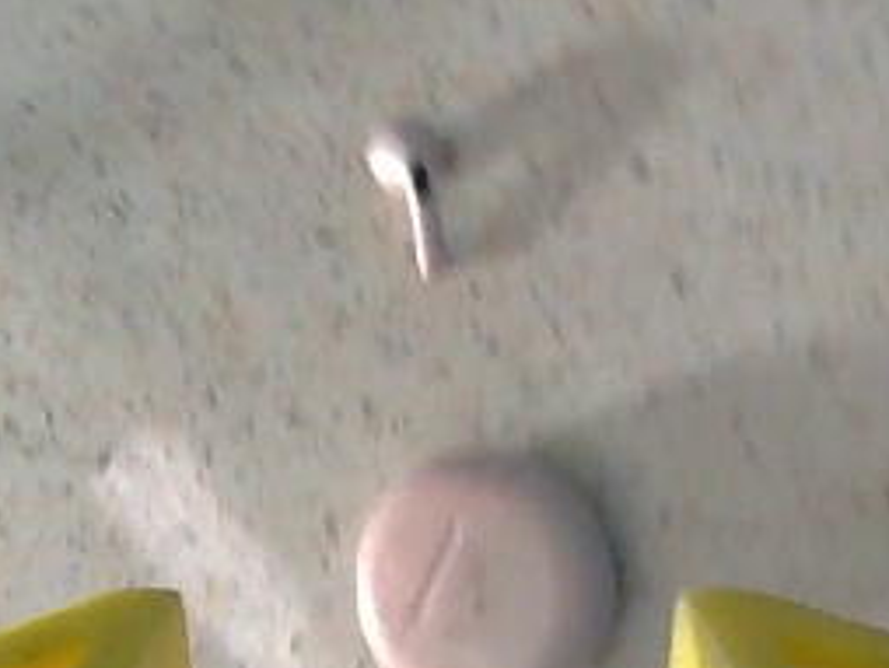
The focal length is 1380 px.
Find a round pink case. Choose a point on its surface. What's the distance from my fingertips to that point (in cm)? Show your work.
Where the fingertips would meet: at (427, 655), depth ≈ 9.3 cm
Round pink case: at (484, 585), depth ≈ 24.8 cm
Ahead = object depth - fingertip depth = 24.8 - 9.3 = 15.5 cm
Right of the fingertips ≈ 1.3 cm
Down from the fingertips ≈ 4.5 cm
Distance = sqrt(ahead^2 + right^2 + down^2) = sqrt(15.5^2 + 1.3^2 + 4.5^2) = 16.2 cm
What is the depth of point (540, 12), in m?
0.290
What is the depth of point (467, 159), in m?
0.289
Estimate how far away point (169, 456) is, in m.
0.303
